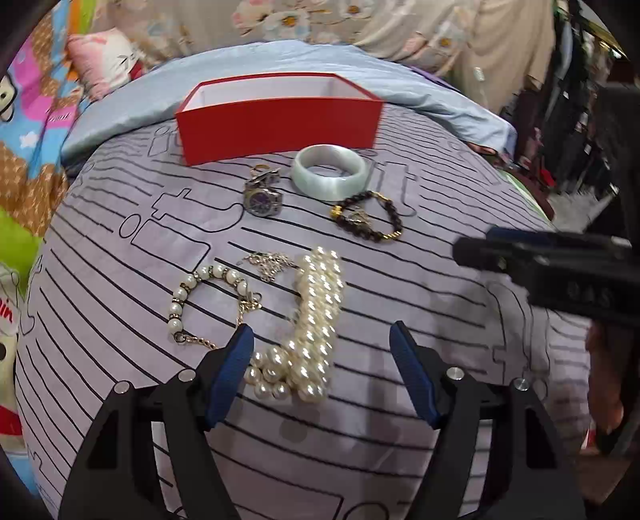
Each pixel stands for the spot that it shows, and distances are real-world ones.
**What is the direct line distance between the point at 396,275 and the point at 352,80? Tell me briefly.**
approx 19.7 inches

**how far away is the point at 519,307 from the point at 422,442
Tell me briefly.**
Roughly 5.7 inches in a straight line.

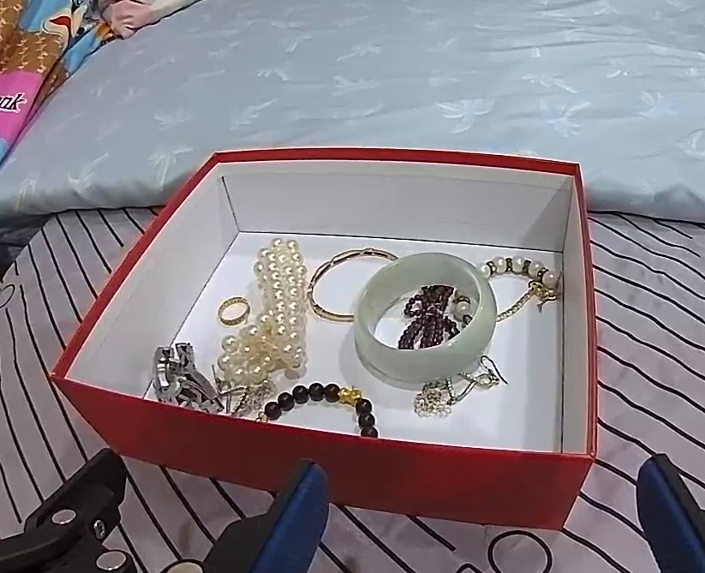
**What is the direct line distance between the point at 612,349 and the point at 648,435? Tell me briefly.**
approx 2.1 inches

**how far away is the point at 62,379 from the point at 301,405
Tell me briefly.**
Roughly 4.7 inches in a straight line.

